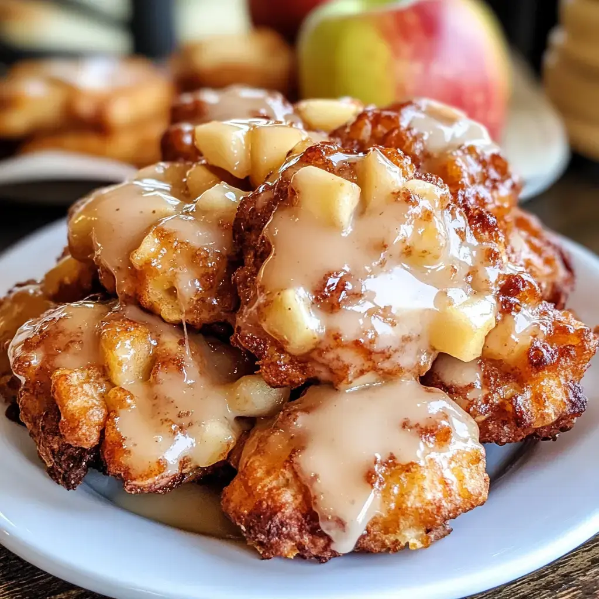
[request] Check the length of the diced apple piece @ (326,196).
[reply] Probably 1.7cm.
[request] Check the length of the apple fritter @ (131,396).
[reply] Probably 6.6cm.
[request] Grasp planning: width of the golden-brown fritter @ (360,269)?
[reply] My estimate is 6.5cm.
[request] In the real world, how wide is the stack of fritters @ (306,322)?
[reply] I'd say 14.1cm.
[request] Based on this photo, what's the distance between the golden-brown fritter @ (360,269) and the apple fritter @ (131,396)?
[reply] About 6.5cm.
